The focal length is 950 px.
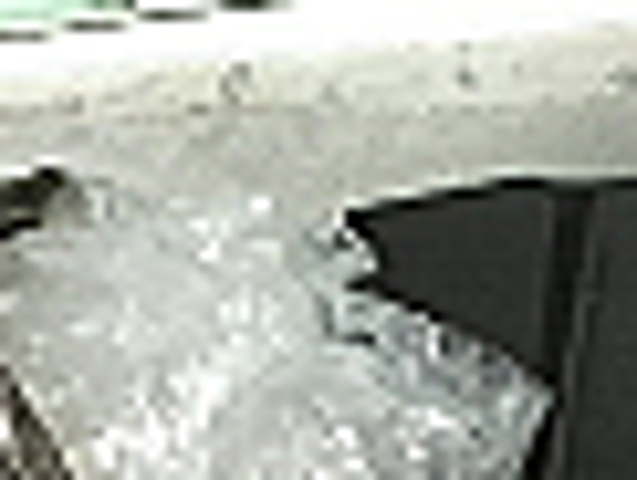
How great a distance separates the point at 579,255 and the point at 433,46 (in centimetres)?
53.0

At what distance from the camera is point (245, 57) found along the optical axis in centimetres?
124.3

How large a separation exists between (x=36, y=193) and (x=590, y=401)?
307mm

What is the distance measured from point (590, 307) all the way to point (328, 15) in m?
0.704

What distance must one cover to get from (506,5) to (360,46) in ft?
0.644

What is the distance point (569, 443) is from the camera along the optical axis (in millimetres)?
504

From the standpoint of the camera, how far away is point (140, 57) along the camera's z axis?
139.7 centimetres

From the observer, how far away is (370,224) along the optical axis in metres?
0.636

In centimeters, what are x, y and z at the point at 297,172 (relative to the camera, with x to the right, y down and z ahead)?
(-1.9, -7.6, 111.5)

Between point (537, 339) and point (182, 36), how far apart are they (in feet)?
3.035

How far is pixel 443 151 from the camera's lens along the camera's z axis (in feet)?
3.195

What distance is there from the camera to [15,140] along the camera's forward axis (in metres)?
1.563

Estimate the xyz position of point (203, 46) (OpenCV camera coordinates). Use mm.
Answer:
(-139, -247, 1306)

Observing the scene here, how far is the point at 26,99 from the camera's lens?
1578 millimetres

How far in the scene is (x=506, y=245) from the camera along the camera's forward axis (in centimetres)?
56.1

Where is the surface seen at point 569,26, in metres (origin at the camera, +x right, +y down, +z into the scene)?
(0.242, -0.209, 0.908)

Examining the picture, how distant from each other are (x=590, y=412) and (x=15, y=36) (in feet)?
4.345

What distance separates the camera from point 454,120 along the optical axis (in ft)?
3.196
